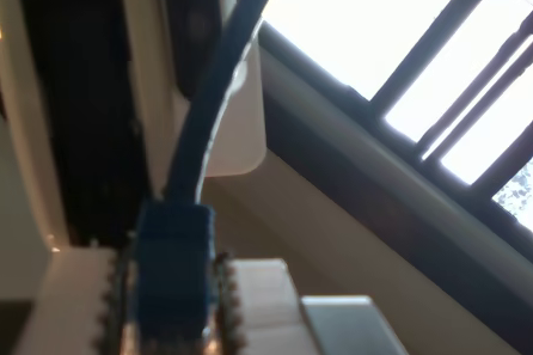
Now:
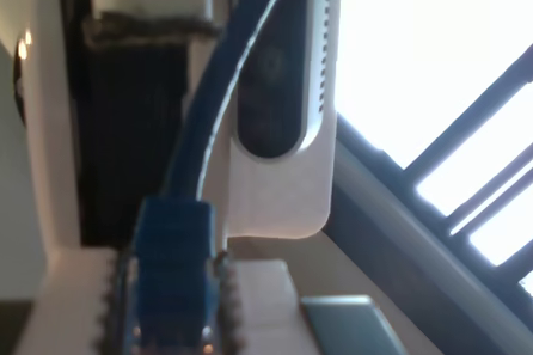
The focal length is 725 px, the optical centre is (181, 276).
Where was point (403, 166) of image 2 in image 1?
[367, 98]
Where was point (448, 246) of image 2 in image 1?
[421, 172]
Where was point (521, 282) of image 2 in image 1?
[497, 199]
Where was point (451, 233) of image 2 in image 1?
[422, 159]
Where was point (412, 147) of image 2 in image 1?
[376, 78]
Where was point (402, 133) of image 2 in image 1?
[364, 64]
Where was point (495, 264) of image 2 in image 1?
[468, 183]
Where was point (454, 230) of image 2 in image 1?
[425, 155]
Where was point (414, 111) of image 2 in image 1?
[374, 41]
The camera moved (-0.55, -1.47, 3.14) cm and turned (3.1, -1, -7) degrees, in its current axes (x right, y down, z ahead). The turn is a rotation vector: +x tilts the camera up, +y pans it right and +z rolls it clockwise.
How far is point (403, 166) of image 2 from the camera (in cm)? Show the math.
Match in image 1: (367, 98)
Lens distortion: small
Without the rotation = (367, 98) rotated by (-3.1, 1, 7) degrees = (396, 163)
Disparity in x = 396 - 403 = -7 px, too small to triangulate
Estimated depth ≈ 261.5 cm
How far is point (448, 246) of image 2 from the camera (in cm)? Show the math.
Match in image 1: (421, 172)
Lens distortion: small
Without the rotation = (421, 172) rotated by (-3.1, 1, 7) degrees = (442, 242)
Disparity in x = 442 - 448 = -6 px, too small to triangulate
Estimated depth ≈ 259.0 cm
